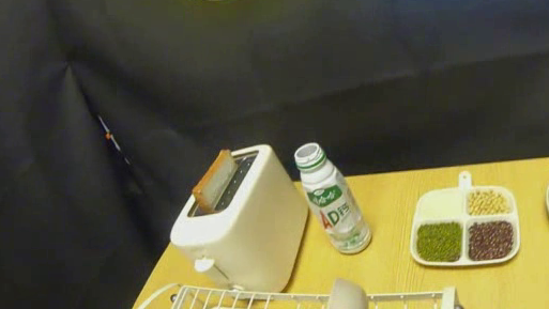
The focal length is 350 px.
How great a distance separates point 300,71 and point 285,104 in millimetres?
85

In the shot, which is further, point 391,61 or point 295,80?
point 295,80

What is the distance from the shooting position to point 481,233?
0.410 meters

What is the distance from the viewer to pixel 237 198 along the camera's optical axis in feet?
1.566

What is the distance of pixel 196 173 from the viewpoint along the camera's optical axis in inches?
35.06

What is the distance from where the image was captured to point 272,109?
0.707 meters

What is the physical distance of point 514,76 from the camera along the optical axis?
19.22 inches

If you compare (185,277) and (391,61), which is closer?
(391,61)

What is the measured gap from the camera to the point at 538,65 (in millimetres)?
457

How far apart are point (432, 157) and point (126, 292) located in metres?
0.907

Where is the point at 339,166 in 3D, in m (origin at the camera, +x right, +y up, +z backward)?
(0.138, -0.029, -0.733)

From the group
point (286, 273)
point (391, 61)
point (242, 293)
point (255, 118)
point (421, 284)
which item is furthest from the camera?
point (255, 118)

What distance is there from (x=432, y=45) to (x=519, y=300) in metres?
0.473

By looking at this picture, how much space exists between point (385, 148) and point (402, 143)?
3.6cm

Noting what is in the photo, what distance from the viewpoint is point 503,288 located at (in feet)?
1.090

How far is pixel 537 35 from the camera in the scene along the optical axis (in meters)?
0.430

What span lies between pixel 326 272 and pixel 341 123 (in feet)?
1.071

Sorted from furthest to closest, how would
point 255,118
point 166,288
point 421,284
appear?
point 255,118 → point 166,288 → point 421,284

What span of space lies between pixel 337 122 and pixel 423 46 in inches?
9.18

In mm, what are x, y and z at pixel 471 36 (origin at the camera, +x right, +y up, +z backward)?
(301, 235, -483)

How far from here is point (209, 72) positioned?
0.701 m

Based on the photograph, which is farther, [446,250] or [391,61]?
[391,61]

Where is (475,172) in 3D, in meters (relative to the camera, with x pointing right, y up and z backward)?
(0.357, -0.034, -0.553)
